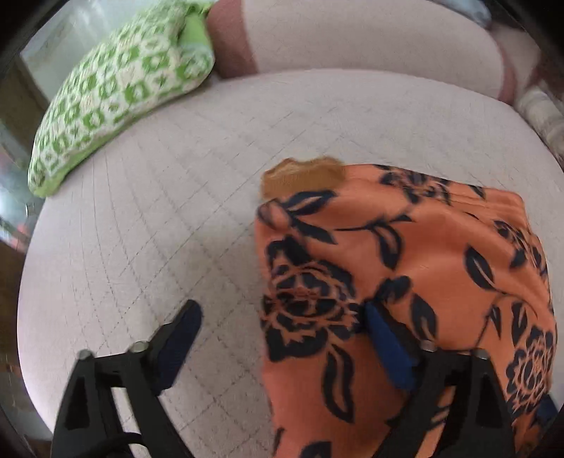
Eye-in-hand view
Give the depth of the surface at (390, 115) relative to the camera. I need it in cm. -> 21.6 cm
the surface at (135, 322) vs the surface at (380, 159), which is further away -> the surface at (380, 159)
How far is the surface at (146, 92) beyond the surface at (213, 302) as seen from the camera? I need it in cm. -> 9.1 cm
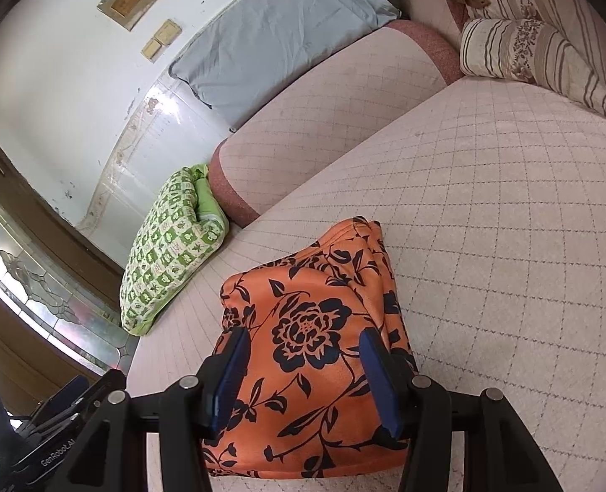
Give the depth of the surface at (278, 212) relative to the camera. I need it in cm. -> 55.6 cm
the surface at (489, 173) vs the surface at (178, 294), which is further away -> the surface at (178, 294)
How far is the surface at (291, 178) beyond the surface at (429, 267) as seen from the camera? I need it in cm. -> 39.4 cm
